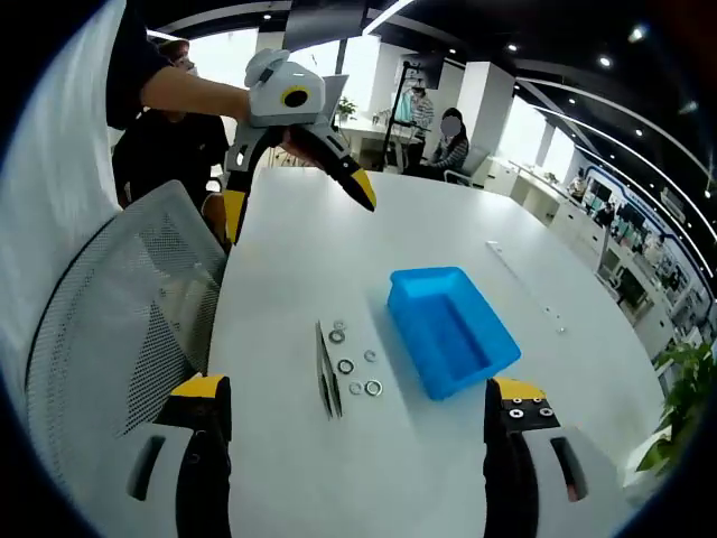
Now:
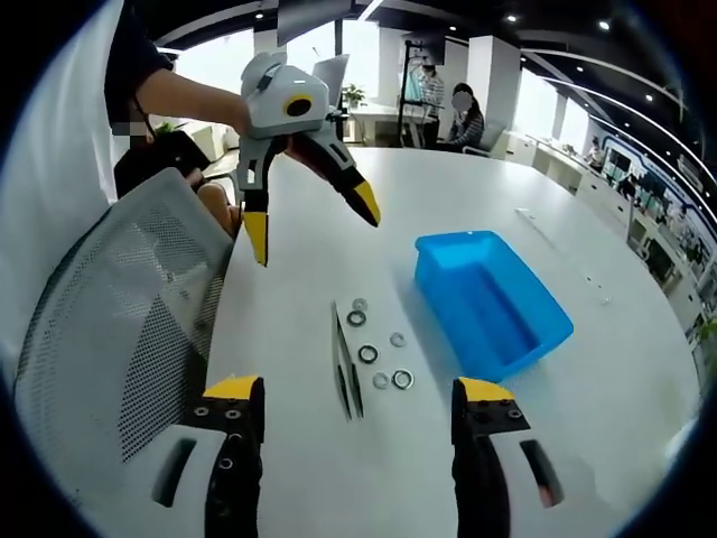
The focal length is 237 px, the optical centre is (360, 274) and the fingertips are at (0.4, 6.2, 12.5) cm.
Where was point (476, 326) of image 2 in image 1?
[435, 349]
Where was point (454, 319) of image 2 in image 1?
[418, 342]
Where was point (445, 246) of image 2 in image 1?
[415, 279]
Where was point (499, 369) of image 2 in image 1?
[451, 384]
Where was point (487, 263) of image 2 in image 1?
[451, 295]
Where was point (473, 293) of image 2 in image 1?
[436, 319]
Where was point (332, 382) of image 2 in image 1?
[316, 388]
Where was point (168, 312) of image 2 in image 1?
[168, 323]
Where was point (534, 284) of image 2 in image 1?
[490, 315]
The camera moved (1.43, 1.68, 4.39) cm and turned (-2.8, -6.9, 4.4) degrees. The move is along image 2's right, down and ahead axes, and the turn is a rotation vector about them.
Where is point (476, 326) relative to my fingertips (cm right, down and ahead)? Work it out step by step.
Match in image 1: (435, 349)
Lens distortion: small
Without the rotation = (435, 349) rotated by (2.8, 6.9, -4.4) degrees = (472, 332)
Shift in y = 332 − 326 = 6 px, too small to triangulate
Depth by eye ≈ 16.8 cm
Right of the camera ≈ 9.2 cm
Down from the camera ≈ 4.1 cm
From the fingertips = (right, down, depth) − fingertips = (9.2, 4.1, 16.8) − (0.4, 6.2, 12.5) = (8.8, -2.1, 4.3) cm
Between the fingers? no
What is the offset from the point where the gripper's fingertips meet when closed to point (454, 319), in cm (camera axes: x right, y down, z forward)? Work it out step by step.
Match in image 1: (418, 342)
Lens distortion: small
Without the rotation = (418, 342) rotated by (2.8, 6.9, -4.4) degrees = (453, 326)
Shift in y = 326 − 319 = 7 px, too small to triangulate
Depth by eye ≈ 20.0 cm
Right of the camera ≈ 8.5 cm
Down from the camera ≈ 4.1 cm
From the fingertips = (right, down, depth) − fingertips = (8.5, 4.1, 20.0) − (0.4, 6.2, 12.5) = (8.1, -2.1, 7.5) cm
Between the fingers? no
